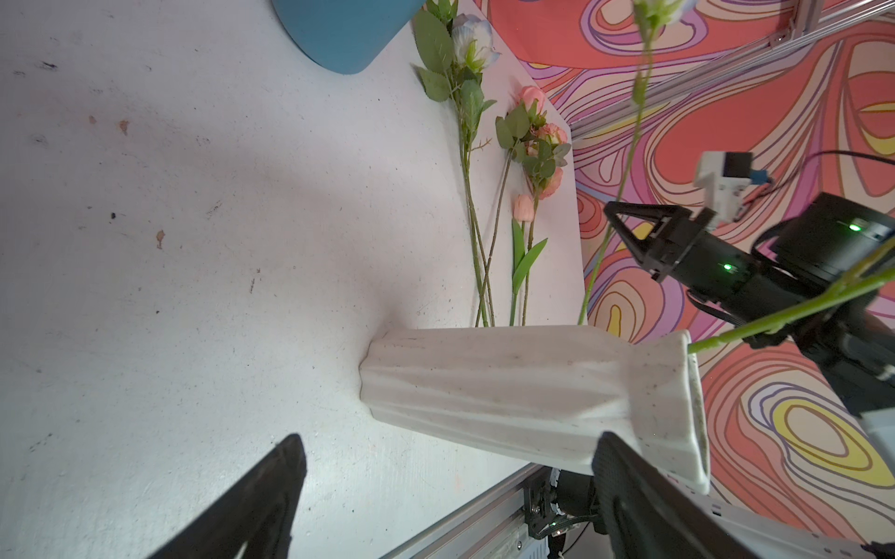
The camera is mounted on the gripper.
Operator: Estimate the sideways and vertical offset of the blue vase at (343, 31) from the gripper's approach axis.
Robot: Move the gripper 8.6 cm to the left and 13.9 cm up.
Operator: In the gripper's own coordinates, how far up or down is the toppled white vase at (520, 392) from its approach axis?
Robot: The gripper should go 4.7 cm down.
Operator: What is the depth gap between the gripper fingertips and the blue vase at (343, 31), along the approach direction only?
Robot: That'd be 24.9 cm.
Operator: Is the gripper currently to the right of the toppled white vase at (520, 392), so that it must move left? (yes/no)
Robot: no
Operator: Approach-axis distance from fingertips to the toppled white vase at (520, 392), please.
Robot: 6.6 cm along the approach axis.
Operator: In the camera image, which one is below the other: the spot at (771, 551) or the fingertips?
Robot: In the camera image, the spot at (771, 551) is below the fingertips.
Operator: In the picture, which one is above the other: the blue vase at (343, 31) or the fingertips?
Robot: In the picture, the blue vase at (343, 31) is above the fingertips.
